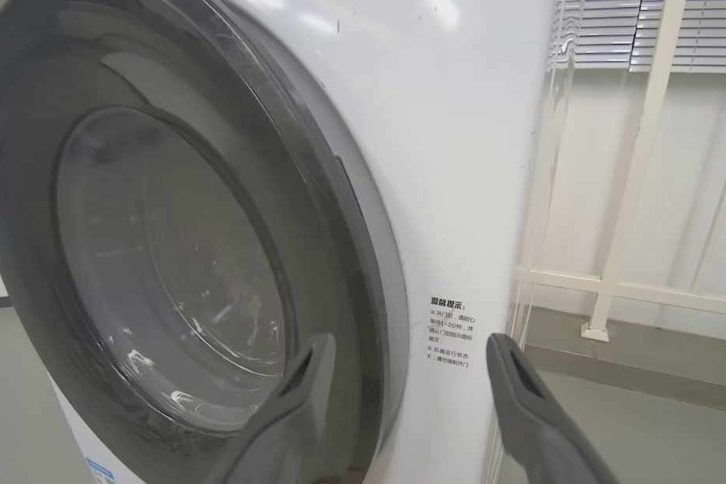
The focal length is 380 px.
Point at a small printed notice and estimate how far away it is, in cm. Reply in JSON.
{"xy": [451, 343], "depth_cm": 24.4}
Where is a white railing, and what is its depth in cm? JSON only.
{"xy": [605, 285], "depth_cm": 99.5}
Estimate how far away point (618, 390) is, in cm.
95.8
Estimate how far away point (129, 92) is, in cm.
26.3
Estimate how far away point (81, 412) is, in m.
0.430
